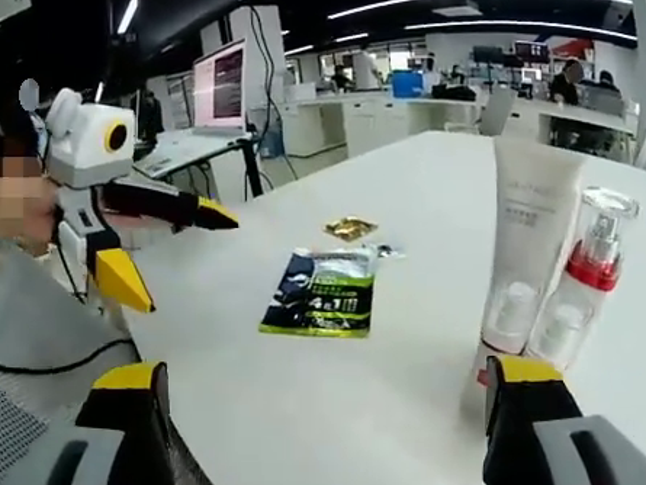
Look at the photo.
| the point at x=466, y=411 z-depth | 20 centimetres. |
| the tube depth from viewpoint | 16 centimetres. |
